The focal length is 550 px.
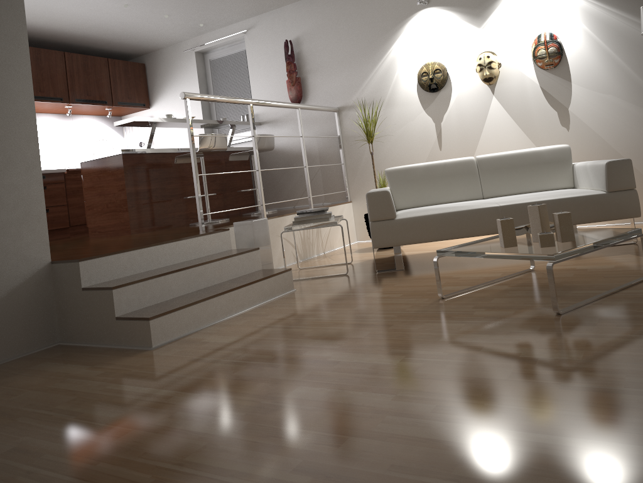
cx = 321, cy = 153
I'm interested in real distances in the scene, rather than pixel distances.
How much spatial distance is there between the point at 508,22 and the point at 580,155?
1.37m

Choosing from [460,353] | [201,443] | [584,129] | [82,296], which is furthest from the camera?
[584,129]

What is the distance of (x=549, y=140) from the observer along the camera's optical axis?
496cm

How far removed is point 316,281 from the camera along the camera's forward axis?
12.8 feet

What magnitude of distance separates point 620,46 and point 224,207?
421cm

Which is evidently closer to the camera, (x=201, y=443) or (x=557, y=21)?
(x=201, y=443)

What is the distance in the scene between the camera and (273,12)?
653 cm

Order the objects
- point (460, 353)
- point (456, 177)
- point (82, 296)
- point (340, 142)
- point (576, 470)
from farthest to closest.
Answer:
point (340, 142) → point (456, 177) → point (82, 296) → point (460, 353) → point (576, 470)

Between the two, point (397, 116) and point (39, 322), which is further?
point (397, 116)

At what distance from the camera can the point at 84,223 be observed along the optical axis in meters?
6.56

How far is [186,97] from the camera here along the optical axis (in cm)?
413

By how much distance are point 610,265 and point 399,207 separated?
1.63m

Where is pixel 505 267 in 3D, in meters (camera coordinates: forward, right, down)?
(3.49, 1.17, 0.72)

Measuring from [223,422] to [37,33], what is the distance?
231 inches

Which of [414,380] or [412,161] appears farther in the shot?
[412,161]

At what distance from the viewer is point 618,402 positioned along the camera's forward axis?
145 cm

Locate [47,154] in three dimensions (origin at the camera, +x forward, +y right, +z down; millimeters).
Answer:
(6950, -3465, 13)

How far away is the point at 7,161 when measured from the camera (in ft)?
9.60

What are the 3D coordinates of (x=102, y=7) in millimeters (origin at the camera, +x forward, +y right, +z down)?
(5739, -2291, -1517)

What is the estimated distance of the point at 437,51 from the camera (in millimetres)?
5487

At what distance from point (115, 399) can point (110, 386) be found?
182 mm

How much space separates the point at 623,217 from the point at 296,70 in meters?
3.84

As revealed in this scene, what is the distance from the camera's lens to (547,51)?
4.88m
